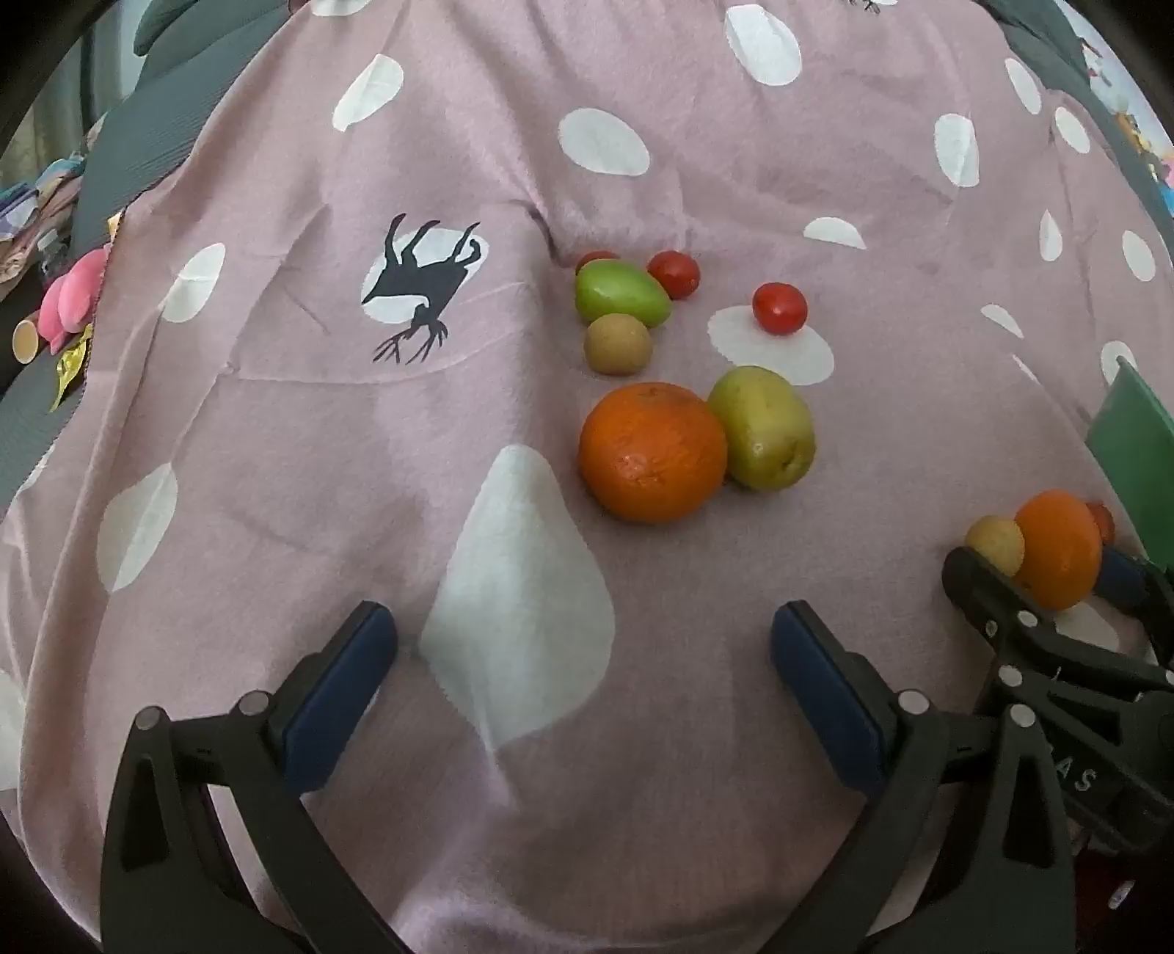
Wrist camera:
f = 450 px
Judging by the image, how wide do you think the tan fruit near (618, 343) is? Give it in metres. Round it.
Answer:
Something like 0.03 metres.
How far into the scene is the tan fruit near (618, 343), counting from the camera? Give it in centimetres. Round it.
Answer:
Maybe 16 centimetres.
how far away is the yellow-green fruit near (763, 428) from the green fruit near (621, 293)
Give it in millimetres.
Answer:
My estimate is 95 millimetres.
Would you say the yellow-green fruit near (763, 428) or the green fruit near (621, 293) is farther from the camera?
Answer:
That would be the green fruit.
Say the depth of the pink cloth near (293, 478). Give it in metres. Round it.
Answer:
Maybe 0.14 metres.
